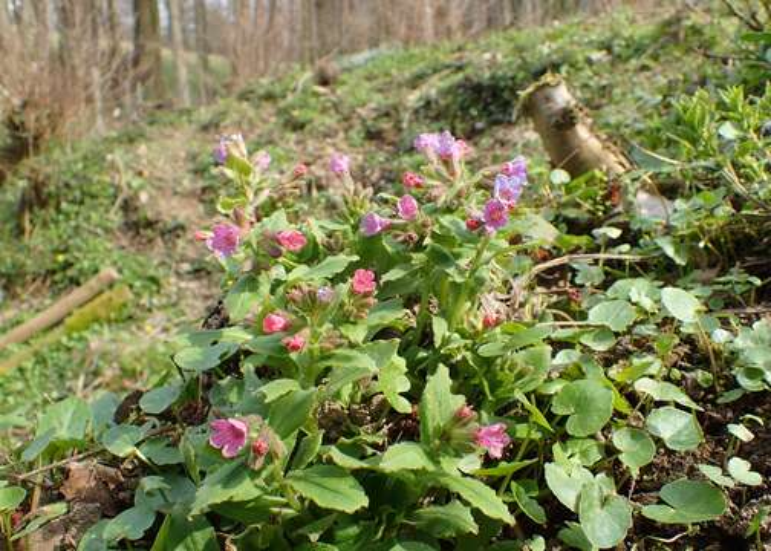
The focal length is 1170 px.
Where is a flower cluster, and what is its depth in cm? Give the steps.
Position in the image: (441, 146)
Edges: (413, 143), (468, 150)
Apparent size = √((468 − 413)² + (150 − 143)²) = 55 px
True size ≈ 4.0 cm
Depth = focal length × true size / apparent size = 1170 × 4.0 / 55 = 85.1 cm
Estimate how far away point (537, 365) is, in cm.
77.5
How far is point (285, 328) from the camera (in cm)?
72.6
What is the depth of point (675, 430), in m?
0.781
